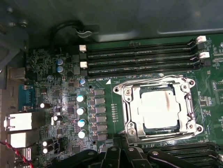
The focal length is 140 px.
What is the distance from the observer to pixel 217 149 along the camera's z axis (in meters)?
0.149

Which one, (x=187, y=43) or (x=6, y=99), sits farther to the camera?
(x=187, y=43)

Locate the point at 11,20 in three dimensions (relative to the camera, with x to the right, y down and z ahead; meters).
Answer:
(-0.085, -0.056, 0.116)

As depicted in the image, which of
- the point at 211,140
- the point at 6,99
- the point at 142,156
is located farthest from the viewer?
the point at 211,140

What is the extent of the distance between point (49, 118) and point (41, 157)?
44mm

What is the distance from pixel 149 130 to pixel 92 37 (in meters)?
0.131

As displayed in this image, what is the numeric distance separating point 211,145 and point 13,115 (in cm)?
21.7

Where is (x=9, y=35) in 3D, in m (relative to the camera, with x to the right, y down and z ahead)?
(-0.086, -0.042, 0.114)

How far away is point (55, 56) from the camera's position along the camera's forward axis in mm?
178

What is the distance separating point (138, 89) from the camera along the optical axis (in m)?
0.165

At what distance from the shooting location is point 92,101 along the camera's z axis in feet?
0.549

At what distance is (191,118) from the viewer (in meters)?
0.161

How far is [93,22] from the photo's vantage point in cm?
14.4

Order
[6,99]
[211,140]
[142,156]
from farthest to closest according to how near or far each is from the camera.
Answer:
1. [211,140]
2. [6,99]
3. [142,156]

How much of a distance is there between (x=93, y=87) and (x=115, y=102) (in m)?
0.033

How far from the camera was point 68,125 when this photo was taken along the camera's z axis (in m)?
0.165

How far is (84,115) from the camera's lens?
0.545 ft

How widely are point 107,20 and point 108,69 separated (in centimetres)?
5.6

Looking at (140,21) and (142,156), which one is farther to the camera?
(140,21)

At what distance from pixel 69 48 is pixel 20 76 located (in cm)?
6.6

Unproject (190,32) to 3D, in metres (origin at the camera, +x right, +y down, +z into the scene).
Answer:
(0.103, -0.068, 0.176)

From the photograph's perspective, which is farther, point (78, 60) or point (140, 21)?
point (78, 60)

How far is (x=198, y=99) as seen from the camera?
169 millimetres
